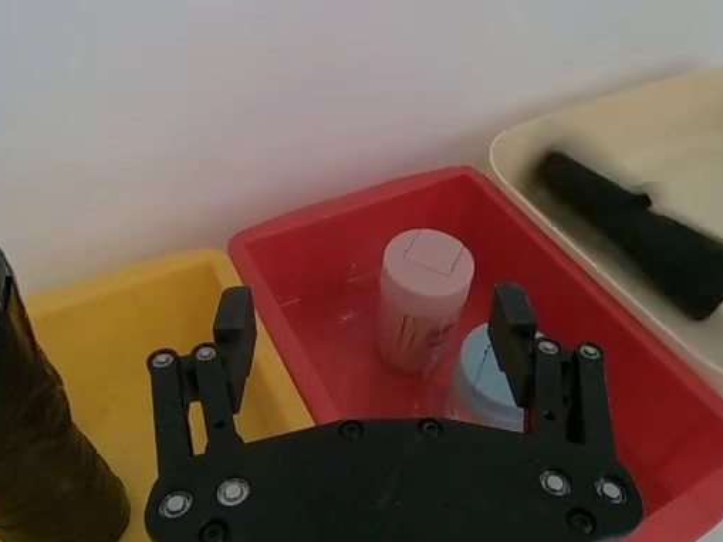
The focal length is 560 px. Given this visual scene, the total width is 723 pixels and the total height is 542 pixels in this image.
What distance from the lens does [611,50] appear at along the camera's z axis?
0.48 m

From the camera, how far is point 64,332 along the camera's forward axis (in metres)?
0.30

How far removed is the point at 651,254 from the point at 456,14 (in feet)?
0.75

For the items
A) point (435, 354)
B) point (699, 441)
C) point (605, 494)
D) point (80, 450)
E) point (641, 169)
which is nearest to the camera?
point (605, 494)

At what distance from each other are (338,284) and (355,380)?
79mm

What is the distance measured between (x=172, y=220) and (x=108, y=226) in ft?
0.12

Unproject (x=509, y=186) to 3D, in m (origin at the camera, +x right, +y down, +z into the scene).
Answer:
(0.103, -0.059, 0.386)

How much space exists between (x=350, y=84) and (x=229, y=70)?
8.3cm

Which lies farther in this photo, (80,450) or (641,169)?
(641,169)

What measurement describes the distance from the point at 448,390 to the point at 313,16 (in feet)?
0.78

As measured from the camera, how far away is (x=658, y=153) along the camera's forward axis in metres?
0.57

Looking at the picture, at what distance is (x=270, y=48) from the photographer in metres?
0.30

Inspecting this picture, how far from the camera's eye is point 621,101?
49.5 cm

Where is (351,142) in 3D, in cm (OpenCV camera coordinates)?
(-0.7, -8.8, 37.8)

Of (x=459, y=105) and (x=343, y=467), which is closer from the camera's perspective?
(x=343, y=467)

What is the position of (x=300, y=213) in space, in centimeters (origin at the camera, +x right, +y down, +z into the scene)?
(-4.0, -3.8, 36.4)

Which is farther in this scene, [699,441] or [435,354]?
[435,354]

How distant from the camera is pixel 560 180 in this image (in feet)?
1.53

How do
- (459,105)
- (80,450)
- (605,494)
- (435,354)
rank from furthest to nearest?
(459,105), (435,354), (80,450), (605,494)

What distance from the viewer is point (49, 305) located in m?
0.30

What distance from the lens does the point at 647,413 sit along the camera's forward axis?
32.0 centimetres

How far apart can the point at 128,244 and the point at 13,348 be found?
157 mm

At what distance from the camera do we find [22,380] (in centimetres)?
17.6
